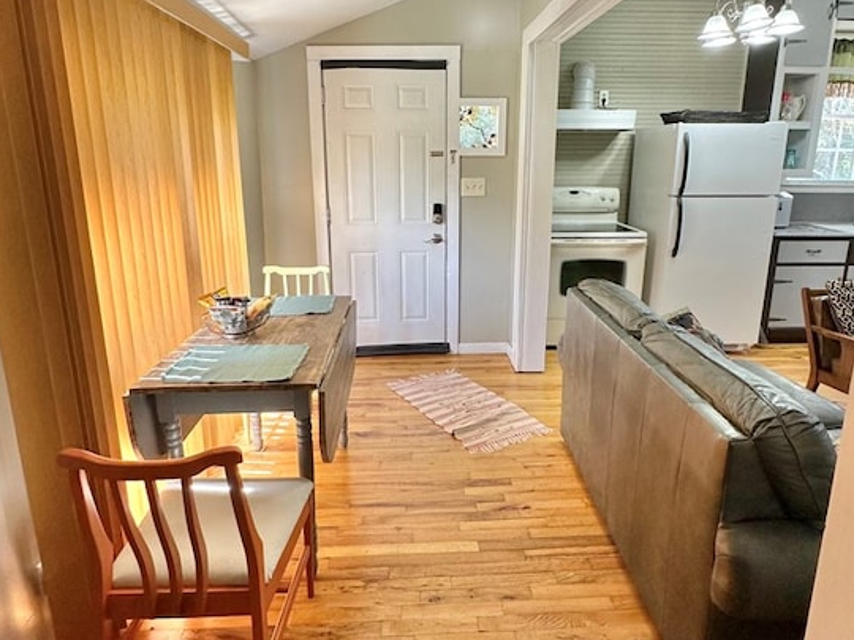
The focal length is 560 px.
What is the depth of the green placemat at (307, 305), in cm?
256.6
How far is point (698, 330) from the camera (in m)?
2.36
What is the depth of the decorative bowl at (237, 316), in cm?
220.3
